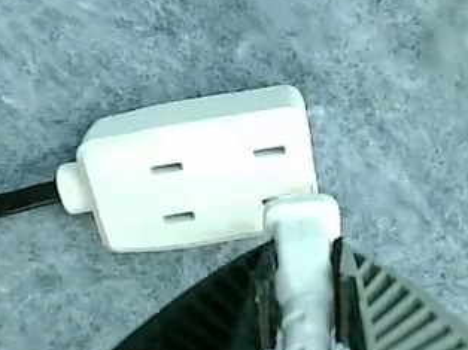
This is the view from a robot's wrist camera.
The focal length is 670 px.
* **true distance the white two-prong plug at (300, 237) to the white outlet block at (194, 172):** 27 mm
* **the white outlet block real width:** 32 mm
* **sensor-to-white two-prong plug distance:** 135 mm
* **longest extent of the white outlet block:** 56 mm
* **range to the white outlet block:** 142 mm
